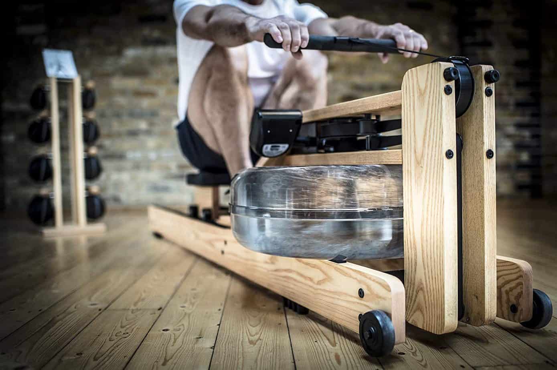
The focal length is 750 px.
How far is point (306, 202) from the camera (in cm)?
180.4
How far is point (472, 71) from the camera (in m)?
1.74
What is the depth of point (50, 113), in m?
4.08
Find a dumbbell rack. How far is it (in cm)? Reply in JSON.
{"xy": [74, 164], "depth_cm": 395.5}
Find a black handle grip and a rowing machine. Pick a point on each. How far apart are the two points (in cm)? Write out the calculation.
Black handle grip: pixel (342, 44), depth ≈ 200.3 cm
Rowing machine: pixel (357, 173), depth ≈ 178.8 cm
Difference across the image ≈ 34.7 cm
Depth difference = 200.3 − 178.8 = 21.5 cm
Straight-line distance = √(difference across the image² + depth difference²) = √(34.7² + 21.5²) = 40.8 cm
